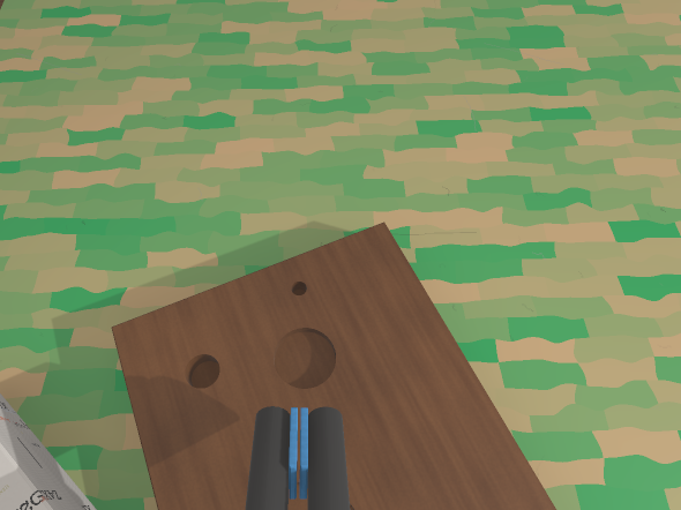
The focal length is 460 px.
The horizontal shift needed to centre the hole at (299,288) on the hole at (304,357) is 1 in.
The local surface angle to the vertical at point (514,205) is 90 degrees.
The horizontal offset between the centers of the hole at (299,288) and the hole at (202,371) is 2 in.
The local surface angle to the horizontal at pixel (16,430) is 90 degrees.
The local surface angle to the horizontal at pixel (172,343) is 0 degrees.
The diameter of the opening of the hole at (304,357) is 1 in.
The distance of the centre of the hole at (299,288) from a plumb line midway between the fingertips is 2 in.
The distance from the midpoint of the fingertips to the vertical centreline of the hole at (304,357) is 1 in.
